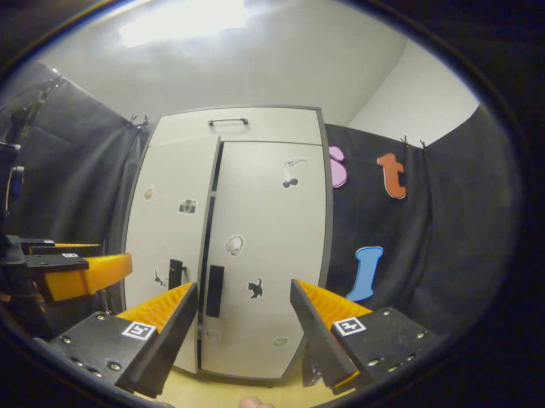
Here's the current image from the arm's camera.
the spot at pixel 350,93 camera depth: 152cm
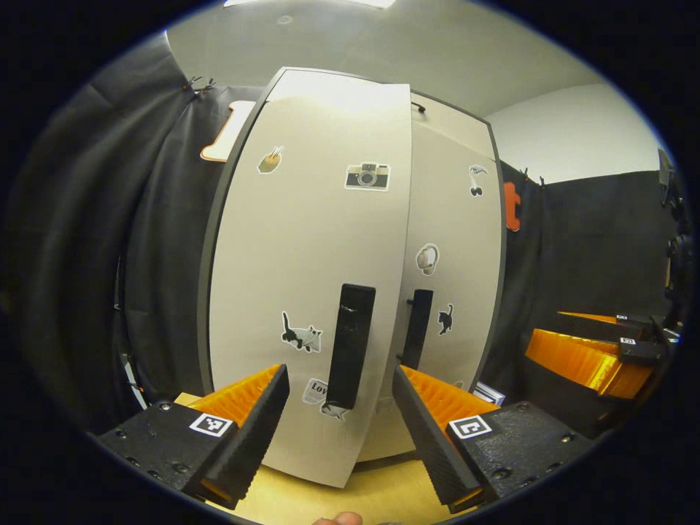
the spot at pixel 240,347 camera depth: 26cm
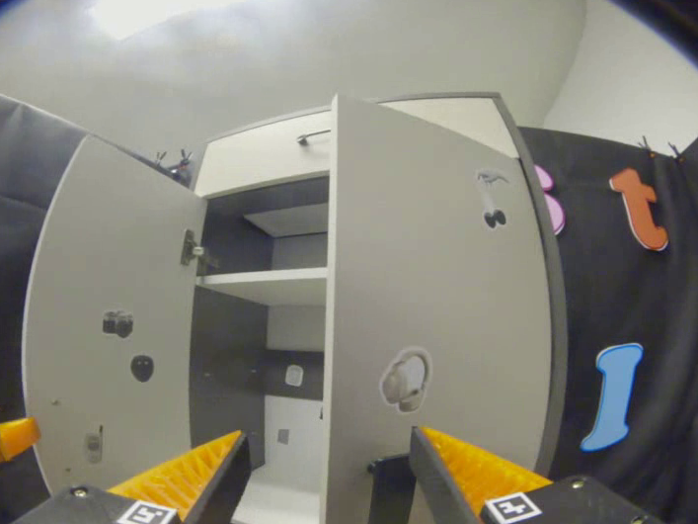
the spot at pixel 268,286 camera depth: 49cm
